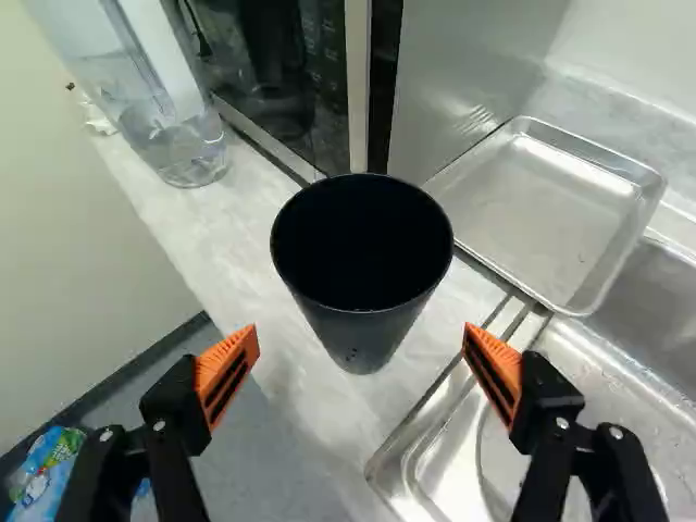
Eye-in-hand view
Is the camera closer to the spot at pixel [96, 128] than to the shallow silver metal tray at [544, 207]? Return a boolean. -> false
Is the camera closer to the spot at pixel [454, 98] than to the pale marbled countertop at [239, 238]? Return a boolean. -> true
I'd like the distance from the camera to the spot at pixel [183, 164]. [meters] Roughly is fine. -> I'd estimate 0.35 m.
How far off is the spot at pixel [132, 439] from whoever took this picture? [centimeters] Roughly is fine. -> The spot at pixel [132, 439] sits about 10 cm away.
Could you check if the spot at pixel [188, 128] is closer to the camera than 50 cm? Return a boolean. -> true
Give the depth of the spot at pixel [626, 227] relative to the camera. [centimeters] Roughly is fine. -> Somewhere near 32 cm.
